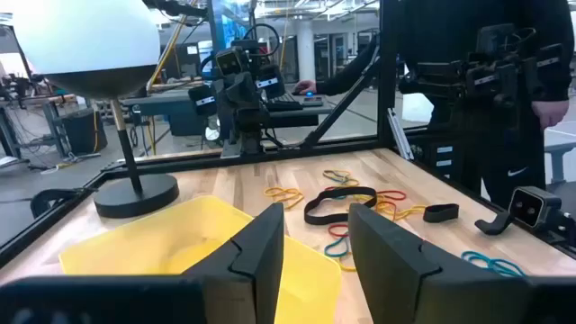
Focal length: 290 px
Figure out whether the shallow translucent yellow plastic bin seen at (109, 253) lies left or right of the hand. left
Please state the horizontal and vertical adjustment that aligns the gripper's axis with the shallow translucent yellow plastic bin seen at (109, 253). 21.8 cm to the left, then 15.2 cm down
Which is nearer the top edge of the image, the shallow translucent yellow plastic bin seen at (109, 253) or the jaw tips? the jaw tips
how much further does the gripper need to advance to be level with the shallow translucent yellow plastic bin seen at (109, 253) ~17.8 cm
